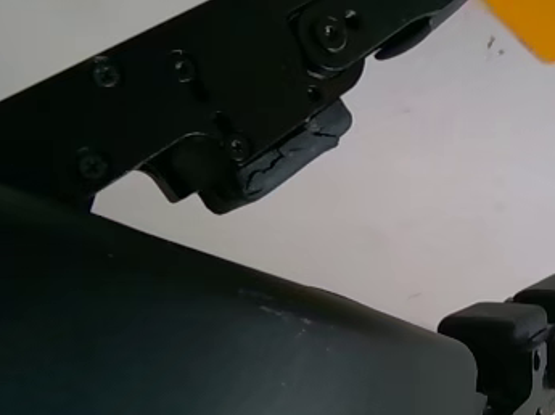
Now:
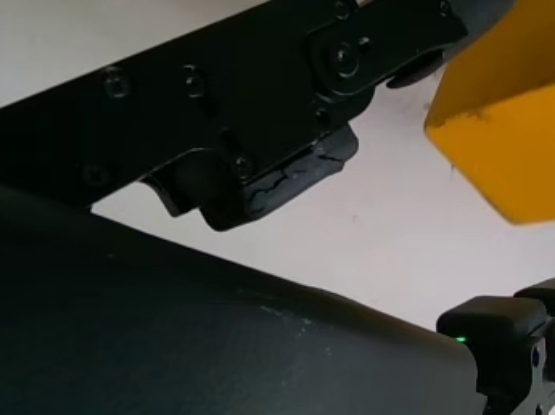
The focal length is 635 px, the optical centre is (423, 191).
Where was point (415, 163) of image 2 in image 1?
[454, 46]
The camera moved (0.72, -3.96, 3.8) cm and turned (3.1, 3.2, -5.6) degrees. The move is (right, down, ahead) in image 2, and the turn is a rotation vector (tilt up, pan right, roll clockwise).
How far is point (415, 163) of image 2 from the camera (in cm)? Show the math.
Same point in image 1: (454, 46)
Lens distortion: small
Corrected for the turn = (454, 46) rotated by (-3.1, -3.2, 5.6) degrees = (431, 84)
Parallax in y = 84 − 163 = -79 px
Pixels from centre = 84 − 191 = -107 px
Depth = (focal length × move down − pixels from centre × move ahead) ÷ parallax = (635 × (-3.96) − (-107) × 3.8) ÷ (-79) = (-2514.6 − (-406.6)) ÷ (-79) = -2108 ÷ (-79) = 26.7 cm
